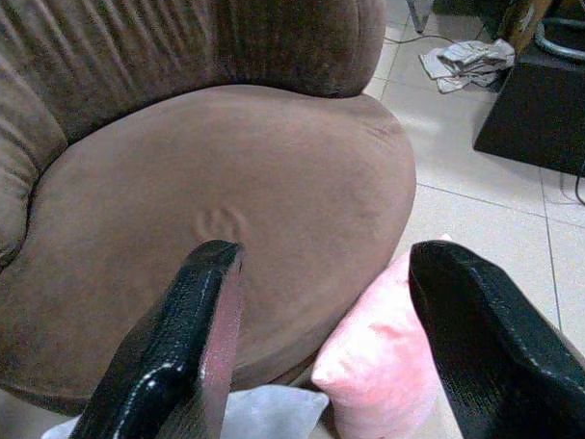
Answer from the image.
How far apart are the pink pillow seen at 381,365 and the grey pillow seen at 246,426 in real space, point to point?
Just about 0.175 m.
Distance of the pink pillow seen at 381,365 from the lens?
Maybe 0.470 m.
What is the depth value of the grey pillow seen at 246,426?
It's 0.395 m away.
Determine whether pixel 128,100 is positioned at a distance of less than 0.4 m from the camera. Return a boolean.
false
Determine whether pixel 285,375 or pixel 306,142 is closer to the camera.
Pixel 285,375 is nearer the lens.
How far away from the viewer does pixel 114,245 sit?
The camera is 0.500 m from pixel 114,245.
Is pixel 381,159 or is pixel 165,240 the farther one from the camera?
Pixel 381,159 is the more distant one.
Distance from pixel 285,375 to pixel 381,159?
Straight line: 0.364 m.
